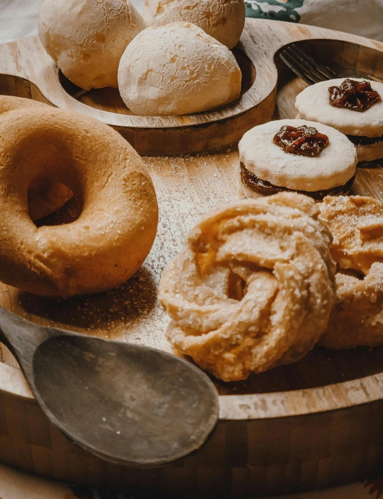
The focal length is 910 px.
> Depth estimate for the fried cruller pastry at <251, 286>, please. Report lengths in cm. Digits only.
32.5
> Distance of the spot at pixel <62, 155> from the lens? Report lengths in cm. Digits only.
37.8
> The jam-filled cookie at <295, 159> is less than 50 centimeters from camera, true? (yes/no)
Yes.
> camera to the spot at pixel <41, 198> longer than camera to the spot at pixel <130, 357>? (yes/no)
Yes.
